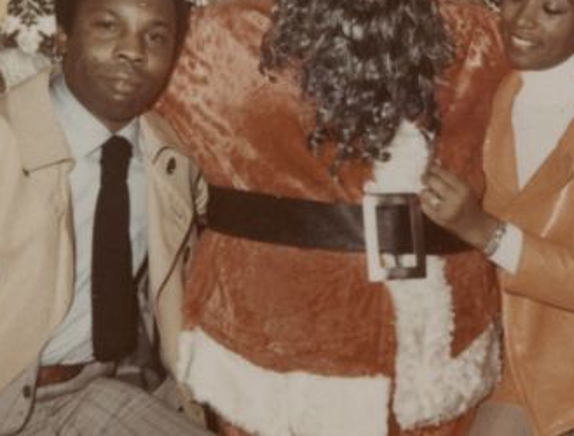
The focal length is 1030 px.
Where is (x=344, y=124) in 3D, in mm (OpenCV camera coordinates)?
(118, -192, 2105)

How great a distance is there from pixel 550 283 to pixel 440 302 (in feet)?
0.74

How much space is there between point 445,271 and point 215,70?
2.11 feet

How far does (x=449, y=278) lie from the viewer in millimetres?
2144

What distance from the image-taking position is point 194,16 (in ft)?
7.29

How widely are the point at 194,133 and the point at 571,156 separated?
2.65 ft

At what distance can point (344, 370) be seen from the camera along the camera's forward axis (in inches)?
83.0

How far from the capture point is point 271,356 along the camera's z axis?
7.03ft

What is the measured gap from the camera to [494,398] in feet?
7.49

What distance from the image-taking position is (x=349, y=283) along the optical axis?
6.93 feet

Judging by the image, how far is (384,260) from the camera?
2.09m

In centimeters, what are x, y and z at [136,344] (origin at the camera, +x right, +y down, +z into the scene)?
(-32, 27, 227)

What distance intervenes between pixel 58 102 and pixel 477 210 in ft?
2.89

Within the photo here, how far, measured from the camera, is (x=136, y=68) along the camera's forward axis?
2022 millimetres

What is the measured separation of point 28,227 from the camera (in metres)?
2.03

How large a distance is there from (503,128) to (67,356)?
104 centimetres

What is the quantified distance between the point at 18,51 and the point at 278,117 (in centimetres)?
69

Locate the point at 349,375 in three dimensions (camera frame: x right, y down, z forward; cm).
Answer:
(13, 32, 210)
